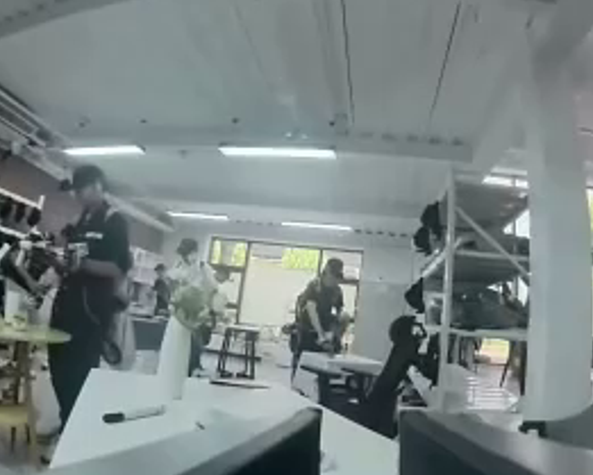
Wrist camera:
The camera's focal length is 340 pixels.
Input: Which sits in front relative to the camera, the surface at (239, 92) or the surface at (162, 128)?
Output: the surface at (239, 92)
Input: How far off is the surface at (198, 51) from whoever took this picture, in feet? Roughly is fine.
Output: approx. 9 feet
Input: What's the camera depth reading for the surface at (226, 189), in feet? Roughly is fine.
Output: approx. 16 feet
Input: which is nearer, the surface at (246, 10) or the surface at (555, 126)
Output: the surface at (555, 126)
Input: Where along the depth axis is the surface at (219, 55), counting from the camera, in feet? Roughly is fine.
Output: approx. 9 feet
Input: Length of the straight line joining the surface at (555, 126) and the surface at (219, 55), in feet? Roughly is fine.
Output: approx. 8 feet
